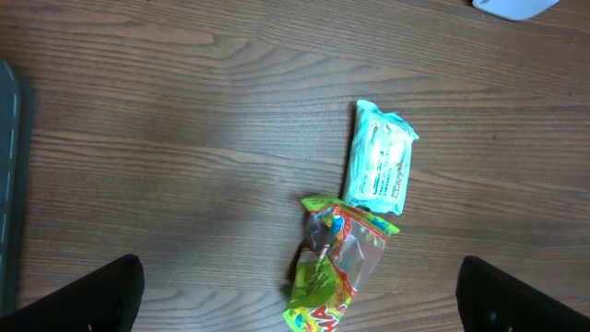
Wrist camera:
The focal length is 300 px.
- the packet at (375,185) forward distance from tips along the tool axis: 22.6cm
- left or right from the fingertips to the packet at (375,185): right
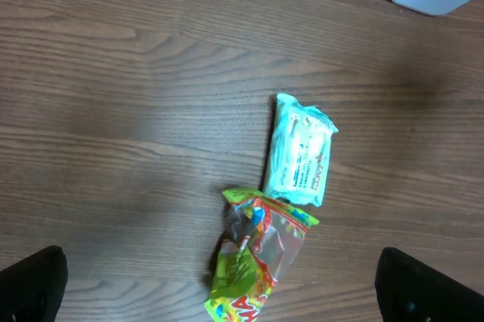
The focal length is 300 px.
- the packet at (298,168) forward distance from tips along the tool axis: 23.0cm
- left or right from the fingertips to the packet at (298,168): right
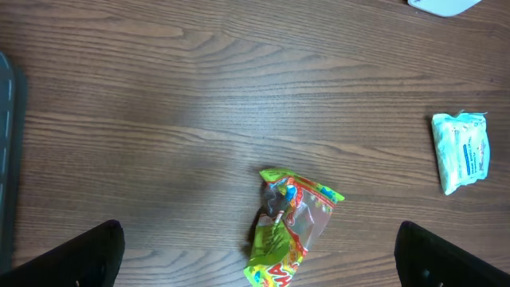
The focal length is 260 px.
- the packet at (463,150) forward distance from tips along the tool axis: 27.4cm
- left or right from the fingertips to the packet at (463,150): right
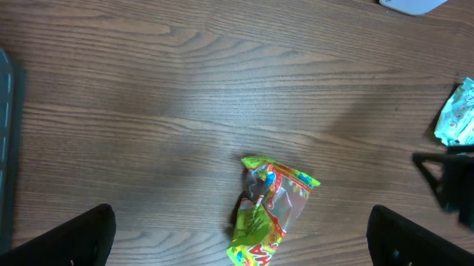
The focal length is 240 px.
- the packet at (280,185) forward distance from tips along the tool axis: 17.3cm
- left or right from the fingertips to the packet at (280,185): right
